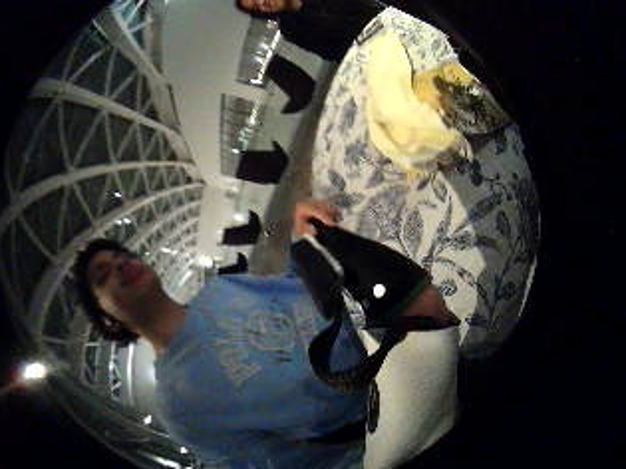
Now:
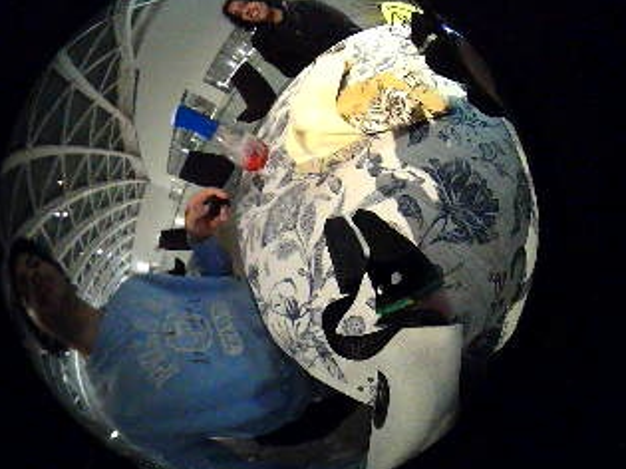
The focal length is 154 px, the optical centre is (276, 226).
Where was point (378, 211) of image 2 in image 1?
[482, 227]
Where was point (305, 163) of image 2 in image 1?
[397, 162]
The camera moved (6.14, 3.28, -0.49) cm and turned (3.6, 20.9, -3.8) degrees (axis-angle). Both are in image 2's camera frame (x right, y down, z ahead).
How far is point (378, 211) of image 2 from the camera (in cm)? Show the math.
Same point in image 1: (482, 227)
Lens distortion: too large to triangulate
Estimated depth ≈ 13.3 cm
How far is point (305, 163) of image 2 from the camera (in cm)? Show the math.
Same point in image 1: (397, 162)
Lens distortion: too large to triangulate
Estimated depth ≈ 24.9 cm
